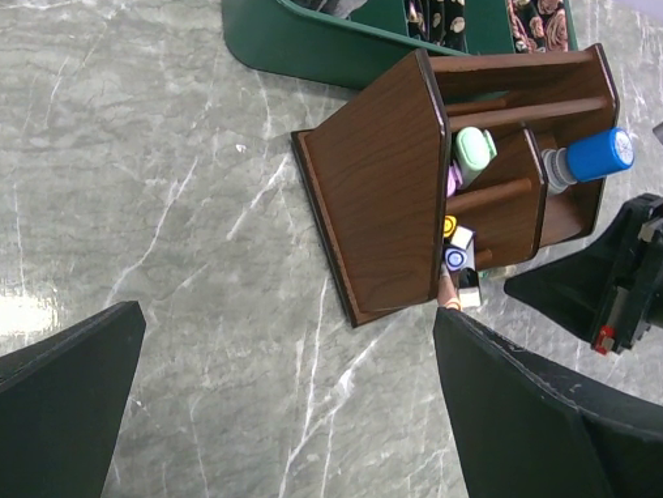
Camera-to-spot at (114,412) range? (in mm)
The camera is 126 millimeters from the spot at (114,412).
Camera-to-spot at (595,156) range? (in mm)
The camera is 328 millimeters from the spot at (595,156).
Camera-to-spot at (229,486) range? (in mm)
The camera is 305 millimeters from the spot at (229,486).
